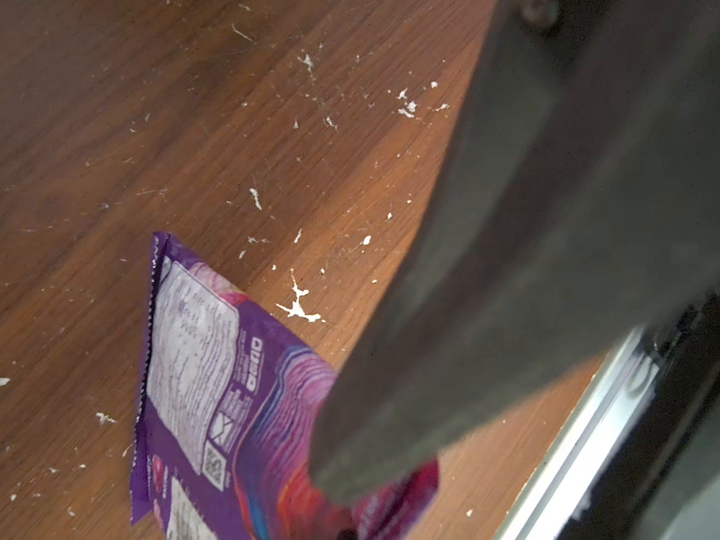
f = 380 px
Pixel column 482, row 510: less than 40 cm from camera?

yes

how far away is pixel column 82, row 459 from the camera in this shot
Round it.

19 cm

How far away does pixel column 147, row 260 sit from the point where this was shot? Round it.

21 cm

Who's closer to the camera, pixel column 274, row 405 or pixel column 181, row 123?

pixel column 274, row 405

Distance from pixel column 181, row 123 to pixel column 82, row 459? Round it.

18 cm

